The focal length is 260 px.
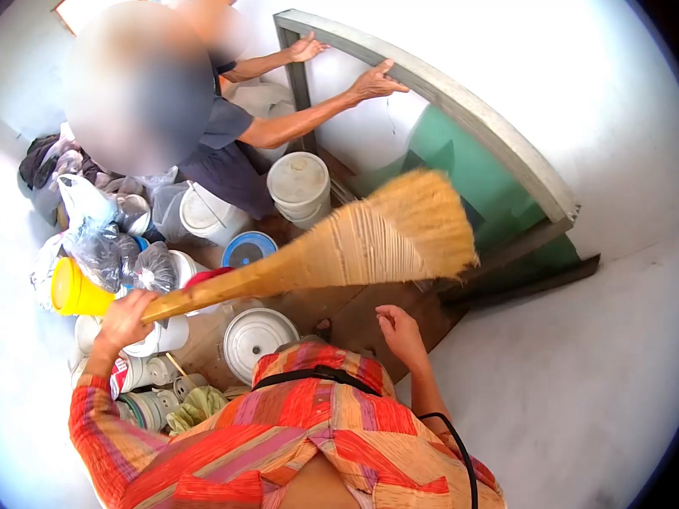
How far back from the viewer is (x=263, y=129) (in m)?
0.538

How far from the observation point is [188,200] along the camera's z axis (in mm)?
1191

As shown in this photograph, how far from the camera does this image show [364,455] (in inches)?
7.45

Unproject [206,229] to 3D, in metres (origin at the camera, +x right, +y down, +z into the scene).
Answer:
(-0.663, -0.129, 1.178)

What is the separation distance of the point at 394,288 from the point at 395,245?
36.86 inches

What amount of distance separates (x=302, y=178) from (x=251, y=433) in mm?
1123

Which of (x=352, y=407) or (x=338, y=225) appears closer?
(x=352, y=407)

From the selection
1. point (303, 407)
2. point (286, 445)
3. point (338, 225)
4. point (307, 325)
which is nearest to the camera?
point (286, 445)

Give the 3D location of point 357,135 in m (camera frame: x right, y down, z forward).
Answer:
(0.089, -0.544, 1.105)

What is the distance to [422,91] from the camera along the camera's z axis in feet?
1.510

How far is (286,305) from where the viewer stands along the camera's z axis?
137.9cm

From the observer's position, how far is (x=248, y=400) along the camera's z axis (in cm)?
24.4

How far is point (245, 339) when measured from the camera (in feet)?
3.653

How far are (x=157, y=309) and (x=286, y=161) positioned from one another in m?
1.005

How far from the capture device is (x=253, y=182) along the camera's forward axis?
1024 millimetres

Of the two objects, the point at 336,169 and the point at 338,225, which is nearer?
the point at 338,225

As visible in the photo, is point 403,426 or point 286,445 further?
point 403,426

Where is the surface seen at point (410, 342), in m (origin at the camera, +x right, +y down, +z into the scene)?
(0.130, 0.157, 0.438)

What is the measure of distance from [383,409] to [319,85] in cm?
126.4

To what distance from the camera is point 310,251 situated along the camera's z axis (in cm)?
43.4

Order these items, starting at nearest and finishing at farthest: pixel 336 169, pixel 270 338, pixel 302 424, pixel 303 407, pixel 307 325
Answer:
pixel 302 424 → pixel 303 407 → pixel 270 338 → pixel 307 325 → pixel 336 169

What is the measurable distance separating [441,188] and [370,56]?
0.360 m

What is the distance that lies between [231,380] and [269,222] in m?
0.958
